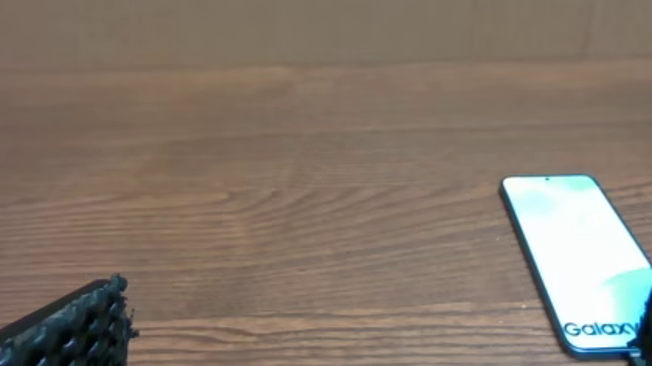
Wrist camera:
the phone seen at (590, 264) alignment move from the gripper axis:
13.9 centimeters to the right, 14.5 centimeters down
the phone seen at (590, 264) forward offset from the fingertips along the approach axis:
18.0 centimeters
